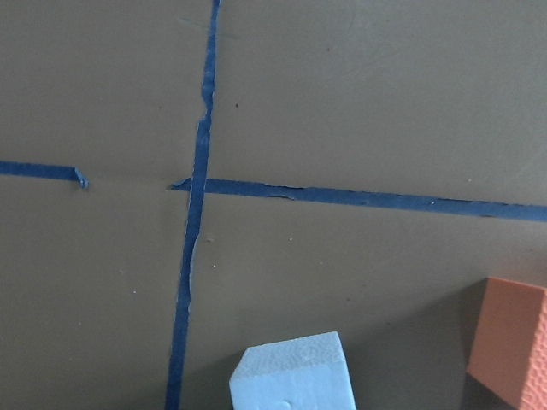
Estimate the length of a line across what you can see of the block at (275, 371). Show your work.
Real size ≈ 6.1 cm
Edges: (234, 371), (347, 371)
Apparent size = 347 - 234 = 113 px
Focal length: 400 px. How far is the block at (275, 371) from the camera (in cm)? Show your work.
Depth = focal length * real size / apparent size = 400 * 6.1 / 113 = 21.6 cm
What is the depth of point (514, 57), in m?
0.258
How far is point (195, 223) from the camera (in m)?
0.268
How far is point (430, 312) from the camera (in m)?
0.248
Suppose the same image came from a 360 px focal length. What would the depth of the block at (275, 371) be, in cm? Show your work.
Depth = focal length * real size / apparent size = 360 * 6.1 / 113 = 19.4 cm
